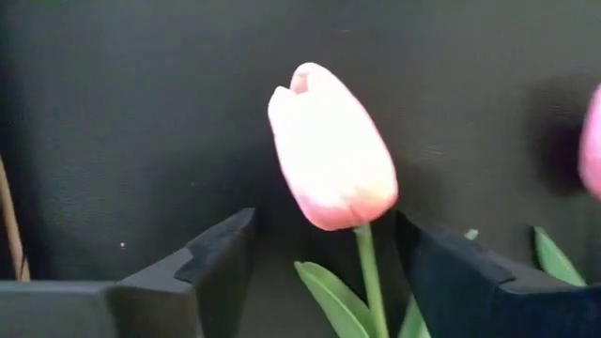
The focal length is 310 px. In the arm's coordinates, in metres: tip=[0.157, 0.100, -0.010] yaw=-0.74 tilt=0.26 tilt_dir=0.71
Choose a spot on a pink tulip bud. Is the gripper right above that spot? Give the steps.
Pink tulip bud: at (336, 165)
Going straight down, the gripper lands at: (330, 224)
Error right in the picture ~ -0.002 m
Error up in the picture ~ 0.023 m
Picture right, in the arm's axes = (cos(yaw), sin(yaw)) = (cos(-0.74), sin(-0.74)) = (0.738, -0.674)
Picture up, in the arm's axes = (-sin(yaw), cos(yaw)) = (0.674, 0.738)
Move = error right * picture right + error up * picture up = -0.002 * (0.738, -0.674) + 0.023 * (0.674, 0.738) = (0.014, 0.018) m
Goal = tip + move = (0.157, 0.100) + (0.014, 0.018) = (0.171, 0.118) m
Distance to move = sqrt(0.014**2 + 0.018**2) = 0.023 m
Lined up (within 0.02 m)? 0.023 >= 0.02, so no
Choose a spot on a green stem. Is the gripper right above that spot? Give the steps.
Green stem: at (377, 295)
Going straight down, the gripper lands at: (330, 224)
Error right in the picture ~ 0.015 m
Error up in the picture ~ -0.023 m
Picture right, in the arm's axes = (cos(yaw), sin(yaw)) = (cos(-0.74), sin(-0.74)) = (0.738, -0.674)
Picture up, in the arm's axes = (-sin(yaw), cos(yaw)) = (0.674, 0.738)
Move = error right * picture right + error up * picture up = 0.015 * (0.738, -0.674) + (-0.023) * (0.674, 0.738) = (-0.004, -0.027) m
Goal = tip + move = (0.157, 0.100) + (-0.004, -0.027) = (0.153, 0.073) m
Distance to move = sqrt((-0.004)**2 + (-0.027)**2) = 0.027 m
Lined up (within 0.02 m)? 0.027 >= 0.02, so no
